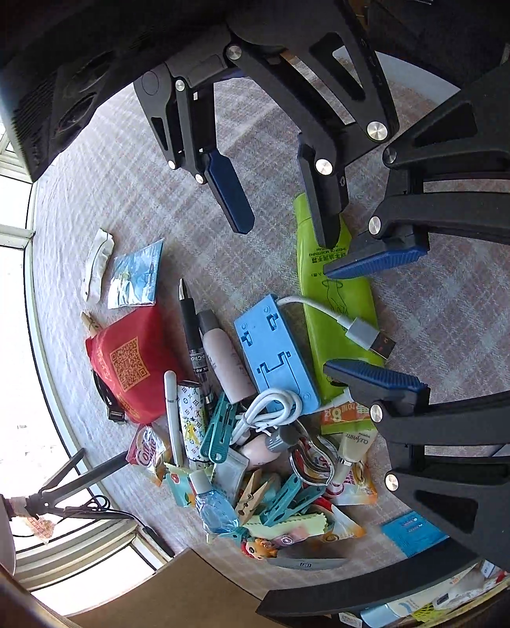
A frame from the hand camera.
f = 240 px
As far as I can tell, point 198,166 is 0.115 m from the camera.
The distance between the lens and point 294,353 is 0.138 m.
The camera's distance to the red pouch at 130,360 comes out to 0.170 m.
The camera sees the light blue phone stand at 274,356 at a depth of 0.145 m.
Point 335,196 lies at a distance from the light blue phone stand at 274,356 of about 0.096 m.
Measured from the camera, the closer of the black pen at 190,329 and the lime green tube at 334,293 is the lime green tube.
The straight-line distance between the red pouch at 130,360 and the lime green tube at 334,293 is 0.161 m.
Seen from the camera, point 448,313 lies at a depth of 0.124 m.
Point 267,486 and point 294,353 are 0.095 m apart.
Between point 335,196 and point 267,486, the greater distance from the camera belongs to point 267,486.
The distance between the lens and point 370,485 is 0.126 m.
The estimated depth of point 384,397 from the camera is 0.075 m.
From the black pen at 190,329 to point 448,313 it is 0.181 m.
